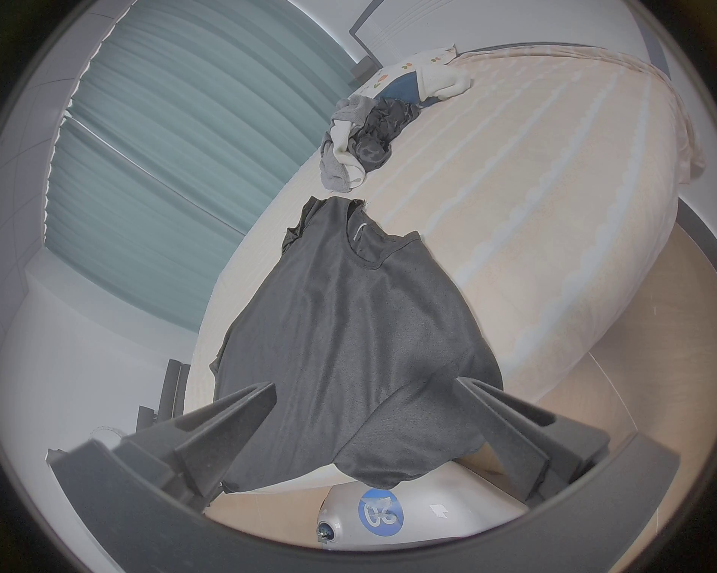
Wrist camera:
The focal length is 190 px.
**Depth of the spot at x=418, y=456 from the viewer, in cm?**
11.8

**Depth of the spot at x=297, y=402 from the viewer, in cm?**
21.9

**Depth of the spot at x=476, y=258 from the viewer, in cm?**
16.1

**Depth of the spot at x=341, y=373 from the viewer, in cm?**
20.0

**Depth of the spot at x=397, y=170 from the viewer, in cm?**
32.2

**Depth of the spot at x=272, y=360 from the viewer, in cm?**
29.8

